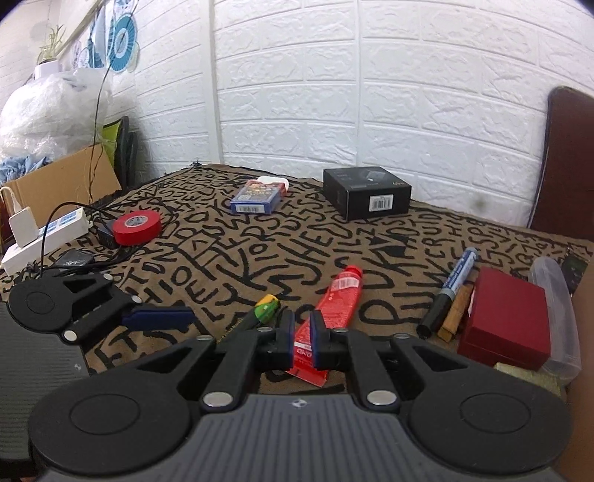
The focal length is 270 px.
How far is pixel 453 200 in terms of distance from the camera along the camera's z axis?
387mm

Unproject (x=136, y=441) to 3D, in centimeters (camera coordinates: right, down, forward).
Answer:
(-2.9, 3.3, 3.5)

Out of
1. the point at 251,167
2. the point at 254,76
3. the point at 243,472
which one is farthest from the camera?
the point at 251,167

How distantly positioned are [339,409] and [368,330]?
0.470ft

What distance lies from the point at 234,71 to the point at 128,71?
45.1cm

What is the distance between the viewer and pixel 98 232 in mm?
337

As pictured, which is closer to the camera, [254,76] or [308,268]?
[308,268]

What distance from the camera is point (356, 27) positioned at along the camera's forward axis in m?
0.315

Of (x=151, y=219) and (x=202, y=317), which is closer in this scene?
(x=202, y=317)

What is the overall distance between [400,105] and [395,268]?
26.8 centimetres

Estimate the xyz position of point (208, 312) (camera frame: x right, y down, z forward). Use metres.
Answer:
(-0.073, 0.045, 0.210)

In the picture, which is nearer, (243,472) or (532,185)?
(243,472)

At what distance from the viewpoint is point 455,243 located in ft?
0.937

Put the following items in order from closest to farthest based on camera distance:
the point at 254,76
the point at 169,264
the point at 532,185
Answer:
the point at 169,264
the point at 532,185
the point at 254,76

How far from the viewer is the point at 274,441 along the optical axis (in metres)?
0.042

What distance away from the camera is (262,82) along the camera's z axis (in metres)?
0.437

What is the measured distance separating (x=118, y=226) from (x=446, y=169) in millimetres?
472

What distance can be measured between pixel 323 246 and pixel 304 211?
92mm

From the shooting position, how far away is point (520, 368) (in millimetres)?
123

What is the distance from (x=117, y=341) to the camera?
176mm

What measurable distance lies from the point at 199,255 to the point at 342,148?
0.297 meters

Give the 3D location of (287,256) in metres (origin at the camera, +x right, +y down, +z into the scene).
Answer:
(-0.013, 0.001, 0.275)

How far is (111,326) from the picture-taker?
123 millimetres
